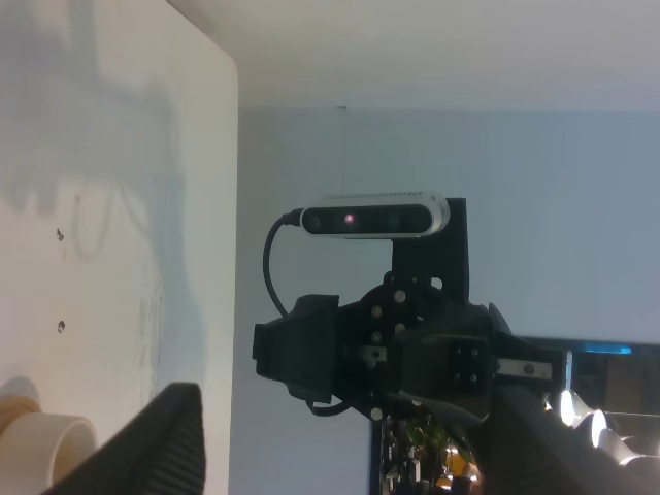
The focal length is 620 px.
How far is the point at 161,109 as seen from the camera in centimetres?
52.2

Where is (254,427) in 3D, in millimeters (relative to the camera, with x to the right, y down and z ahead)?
(-130, 282, 1002)

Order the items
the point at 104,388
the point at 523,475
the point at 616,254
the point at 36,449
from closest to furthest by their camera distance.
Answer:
1. the point at 523,475
2. the point at 36,449
3. the point at 104,388
4. the point at 616,254

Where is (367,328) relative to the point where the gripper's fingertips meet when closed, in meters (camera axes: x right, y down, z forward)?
(0.011, 0.005, 0.158)

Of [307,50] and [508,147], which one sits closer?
[307,50]

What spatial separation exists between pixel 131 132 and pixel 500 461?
418 millimetres

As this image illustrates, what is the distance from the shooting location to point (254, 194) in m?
1.034

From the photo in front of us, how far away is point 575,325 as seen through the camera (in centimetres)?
98.4

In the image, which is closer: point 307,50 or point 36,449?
point 36,449

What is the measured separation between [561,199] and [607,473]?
955mm

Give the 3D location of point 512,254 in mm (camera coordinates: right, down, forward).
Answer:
(278, 5, 991)

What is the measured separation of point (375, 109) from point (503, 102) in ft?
0.651

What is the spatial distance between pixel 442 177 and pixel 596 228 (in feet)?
0.814

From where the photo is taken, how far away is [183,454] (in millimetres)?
106

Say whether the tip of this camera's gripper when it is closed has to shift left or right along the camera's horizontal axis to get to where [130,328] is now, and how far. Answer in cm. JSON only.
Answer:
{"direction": "left", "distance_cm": 16.4}

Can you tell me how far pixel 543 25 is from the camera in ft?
2.274

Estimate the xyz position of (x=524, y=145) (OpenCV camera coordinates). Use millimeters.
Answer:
(296, -165, 987)

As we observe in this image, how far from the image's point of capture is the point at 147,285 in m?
0.520

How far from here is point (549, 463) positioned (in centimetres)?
9.3

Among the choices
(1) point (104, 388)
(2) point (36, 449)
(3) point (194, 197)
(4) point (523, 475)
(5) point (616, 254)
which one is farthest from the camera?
(5) point (616, 254)

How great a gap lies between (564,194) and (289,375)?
2.695 feet

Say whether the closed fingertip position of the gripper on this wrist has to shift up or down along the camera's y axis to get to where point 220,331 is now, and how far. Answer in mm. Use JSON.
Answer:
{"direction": "down", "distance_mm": 66}

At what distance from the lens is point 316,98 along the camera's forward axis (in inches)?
38.25

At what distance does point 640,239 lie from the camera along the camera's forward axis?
3.194ft

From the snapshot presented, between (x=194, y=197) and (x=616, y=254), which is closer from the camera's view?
(x=194, y=197)

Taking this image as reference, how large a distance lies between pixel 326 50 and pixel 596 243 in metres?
0.520

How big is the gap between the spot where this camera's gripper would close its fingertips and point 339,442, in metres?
0.909
